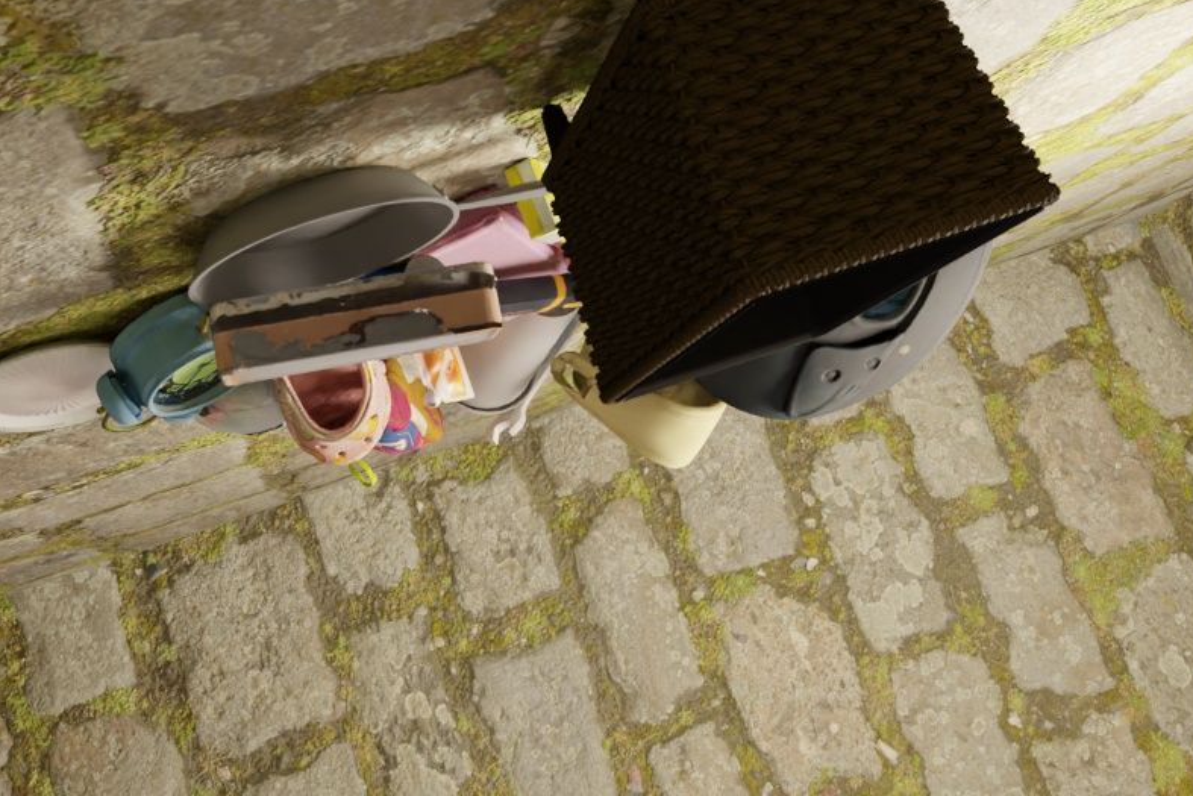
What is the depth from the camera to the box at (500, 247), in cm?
120.9
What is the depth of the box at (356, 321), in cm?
104.9
